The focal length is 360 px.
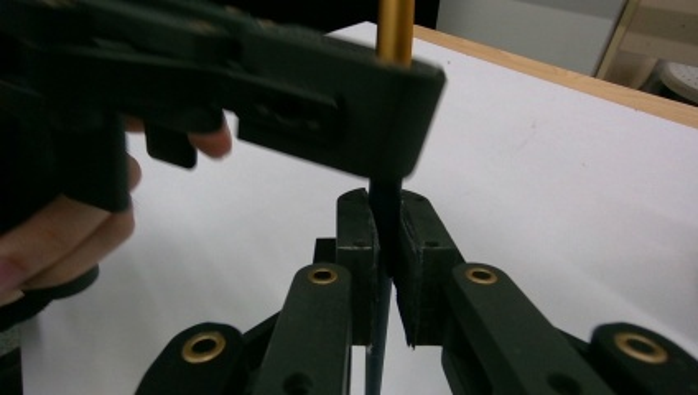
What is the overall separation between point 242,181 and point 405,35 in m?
0.240

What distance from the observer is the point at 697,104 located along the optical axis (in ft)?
4.694

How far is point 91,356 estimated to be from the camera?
18.8cm

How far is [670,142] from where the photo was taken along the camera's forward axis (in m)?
0.303

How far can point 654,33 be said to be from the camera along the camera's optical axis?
1113 mm

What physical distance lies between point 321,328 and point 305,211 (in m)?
0.210

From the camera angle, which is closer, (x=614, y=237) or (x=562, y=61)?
(x=614, y=237)

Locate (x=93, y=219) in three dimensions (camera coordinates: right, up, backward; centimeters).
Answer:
(-10.3, -0.9, -14.3)

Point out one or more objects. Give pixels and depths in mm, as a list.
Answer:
- dark handle (382, 204): 86 mm

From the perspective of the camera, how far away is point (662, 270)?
20.9 cm

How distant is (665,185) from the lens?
0.865ft

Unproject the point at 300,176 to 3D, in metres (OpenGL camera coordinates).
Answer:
(-0.039, 0.017, -0.294)

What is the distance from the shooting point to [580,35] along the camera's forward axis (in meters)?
1.239

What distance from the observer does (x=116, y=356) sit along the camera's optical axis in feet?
0.615

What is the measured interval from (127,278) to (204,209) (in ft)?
0.226

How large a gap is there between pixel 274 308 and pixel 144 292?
83mm

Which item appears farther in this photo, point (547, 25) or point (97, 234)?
point (547, 25)

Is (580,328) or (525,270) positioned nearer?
(580,328)
